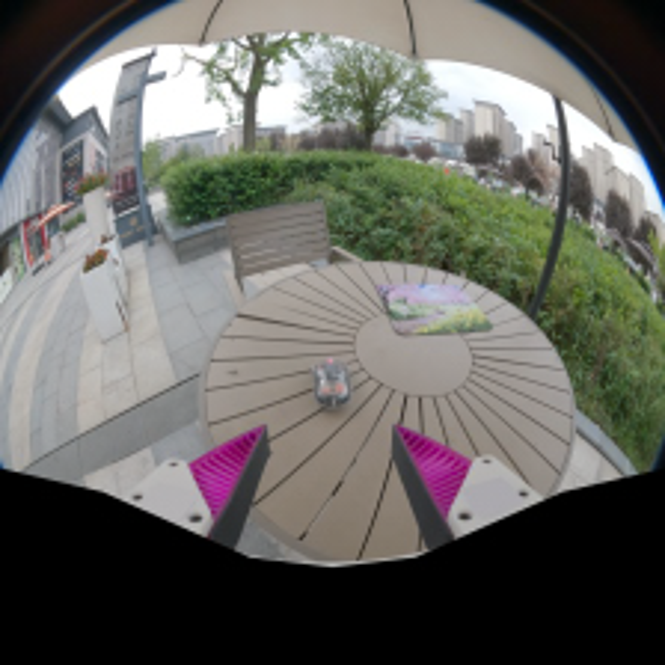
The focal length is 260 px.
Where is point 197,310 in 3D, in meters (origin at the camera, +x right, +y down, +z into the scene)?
(-1.168, -0.184, 2.023)

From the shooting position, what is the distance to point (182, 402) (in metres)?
1.306

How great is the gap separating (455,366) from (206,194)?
351.2 cm

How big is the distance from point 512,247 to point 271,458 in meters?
1.920

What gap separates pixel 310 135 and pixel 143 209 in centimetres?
412.3

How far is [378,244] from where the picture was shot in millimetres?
2390

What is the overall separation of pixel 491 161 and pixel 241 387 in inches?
256.14

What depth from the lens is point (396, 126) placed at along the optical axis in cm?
488.6

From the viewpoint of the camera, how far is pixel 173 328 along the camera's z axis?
1.831m

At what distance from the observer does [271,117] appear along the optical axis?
4.161 meters

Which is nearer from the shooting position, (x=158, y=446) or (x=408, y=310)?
(x=408, y=310)

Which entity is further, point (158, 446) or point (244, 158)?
point (244, 158)

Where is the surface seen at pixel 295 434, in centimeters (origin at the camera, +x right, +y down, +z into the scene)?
(-5.5, 15.2, 35.8)

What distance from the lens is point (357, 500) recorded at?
280mm

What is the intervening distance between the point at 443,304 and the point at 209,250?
122.32 inches

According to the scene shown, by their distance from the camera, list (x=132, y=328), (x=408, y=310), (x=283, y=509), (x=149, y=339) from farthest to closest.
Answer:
(x=132, y=328) → (x=149, y=339) → (x=408, y=310) → (x=283, y=509)

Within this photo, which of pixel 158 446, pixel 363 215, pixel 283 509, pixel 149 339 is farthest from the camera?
pixel 363 215

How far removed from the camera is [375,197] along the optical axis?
253.4 cm

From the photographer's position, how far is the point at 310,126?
472.8 cm

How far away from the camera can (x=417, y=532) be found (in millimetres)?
236

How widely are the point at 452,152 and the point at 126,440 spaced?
7.605 meters

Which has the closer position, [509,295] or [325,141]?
[509,295]

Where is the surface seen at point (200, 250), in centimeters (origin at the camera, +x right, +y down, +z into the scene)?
(-167.1, -101.8, 286.3)
